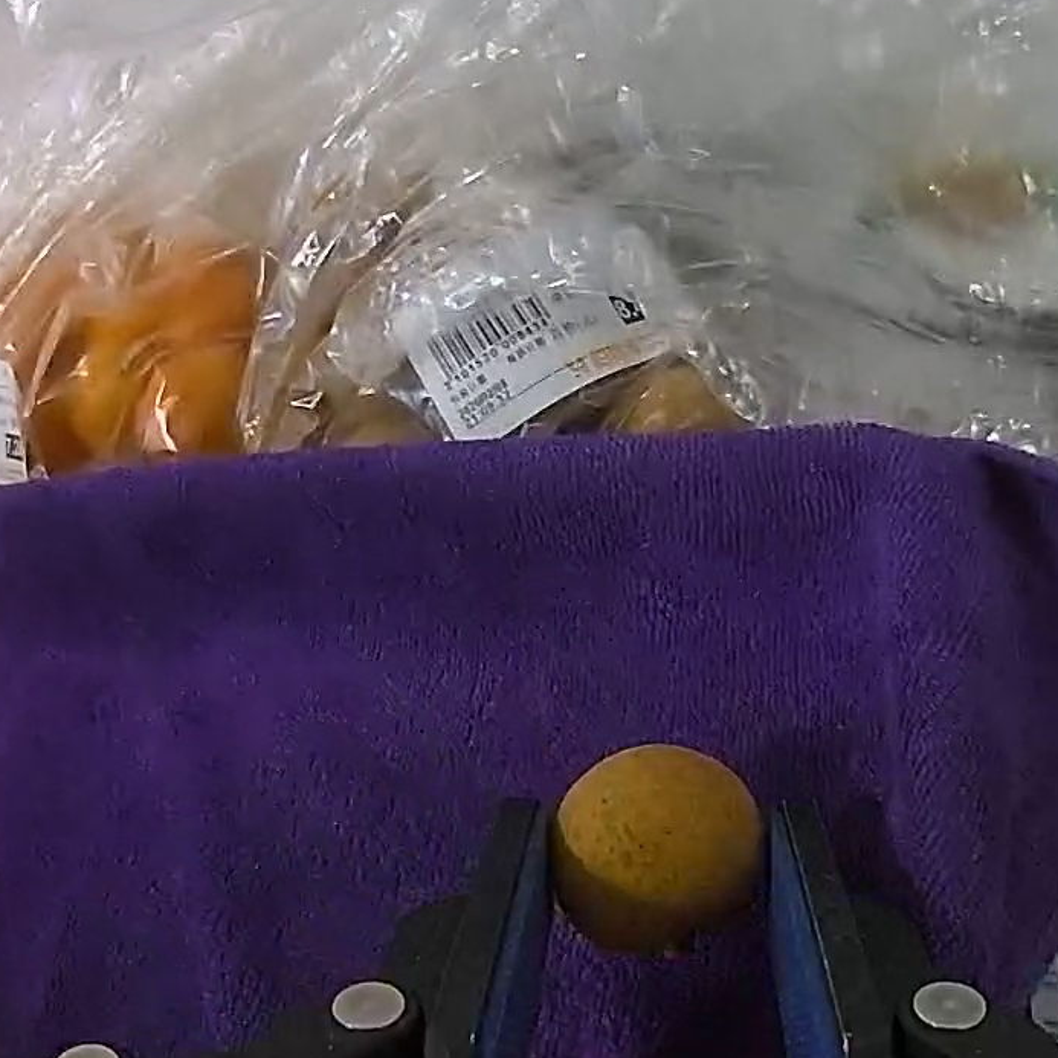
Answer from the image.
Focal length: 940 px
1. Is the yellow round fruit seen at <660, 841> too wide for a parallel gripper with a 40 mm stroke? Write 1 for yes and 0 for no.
0
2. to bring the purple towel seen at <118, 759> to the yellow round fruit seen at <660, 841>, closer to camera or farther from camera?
closer
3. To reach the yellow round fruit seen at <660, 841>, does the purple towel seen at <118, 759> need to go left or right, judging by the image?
right
